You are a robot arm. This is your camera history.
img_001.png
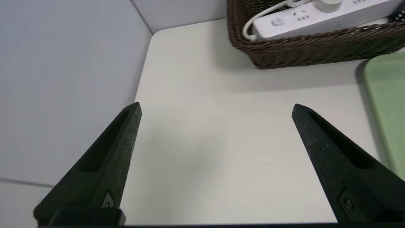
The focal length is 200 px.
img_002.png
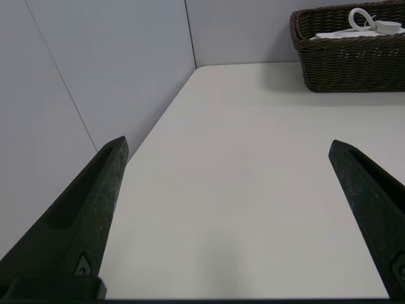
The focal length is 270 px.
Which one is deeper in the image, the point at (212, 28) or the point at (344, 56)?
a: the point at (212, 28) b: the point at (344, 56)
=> a
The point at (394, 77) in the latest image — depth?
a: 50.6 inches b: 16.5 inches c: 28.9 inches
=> b
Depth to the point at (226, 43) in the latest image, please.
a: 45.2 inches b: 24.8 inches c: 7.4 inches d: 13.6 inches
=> b
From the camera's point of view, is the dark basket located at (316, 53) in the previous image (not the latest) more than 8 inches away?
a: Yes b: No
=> a
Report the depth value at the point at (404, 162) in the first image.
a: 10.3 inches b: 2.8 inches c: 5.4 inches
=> a
